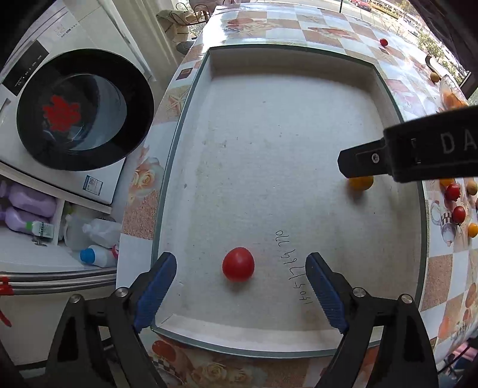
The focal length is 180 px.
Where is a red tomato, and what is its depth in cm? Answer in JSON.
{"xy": [238, 263], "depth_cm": 11.9}
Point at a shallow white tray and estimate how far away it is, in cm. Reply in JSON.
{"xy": [268, 120], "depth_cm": 16.1}
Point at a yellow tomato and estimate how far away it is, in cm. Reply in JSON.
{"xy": [361, 184], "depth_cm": 12.4}
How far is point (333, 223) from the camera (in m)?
0.132
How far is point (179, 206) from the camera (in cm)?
15.1
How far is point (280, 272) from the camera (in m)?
0.130
